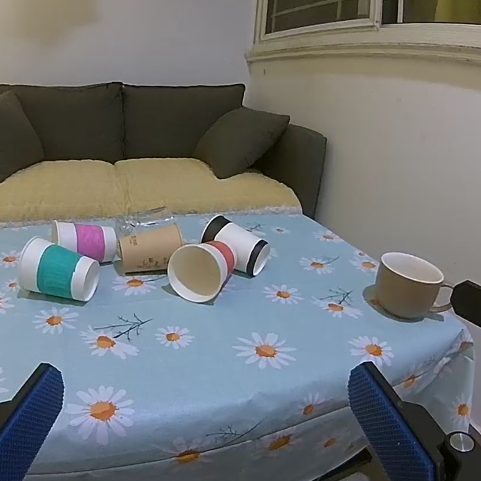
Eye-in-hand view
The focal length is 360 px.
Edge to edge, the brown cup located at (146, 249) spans 6.0 centimeters.
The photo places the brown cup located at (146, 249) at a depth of 49.4 centimeters.
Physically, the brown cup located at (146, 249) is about 8.9 centimeters in length.
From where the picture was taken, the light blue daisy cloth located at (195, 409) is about 30.2 centimeters away.
